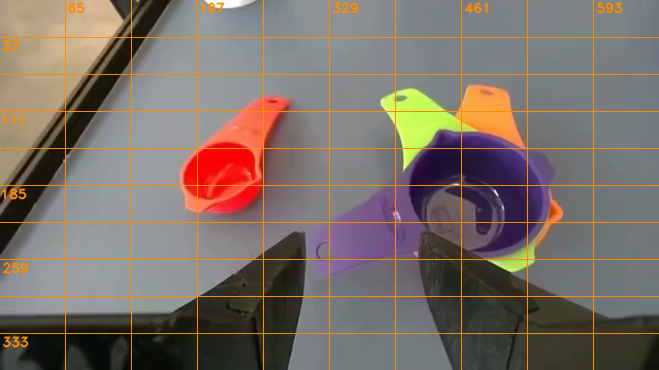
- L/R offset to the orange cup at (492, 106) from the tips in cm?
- Right by 10.3cm
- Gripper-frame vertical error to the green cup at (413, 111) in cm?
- Up by 2.6cm
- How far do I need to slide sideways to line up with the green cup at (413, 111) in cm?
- Right by 4.7cm
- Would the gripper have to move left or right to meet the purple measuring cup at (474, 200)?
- Right
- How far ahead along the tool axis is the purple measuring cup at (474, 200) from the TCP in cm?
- 11.7cm
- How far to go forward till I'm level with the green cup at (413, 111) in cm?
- 14.7cm
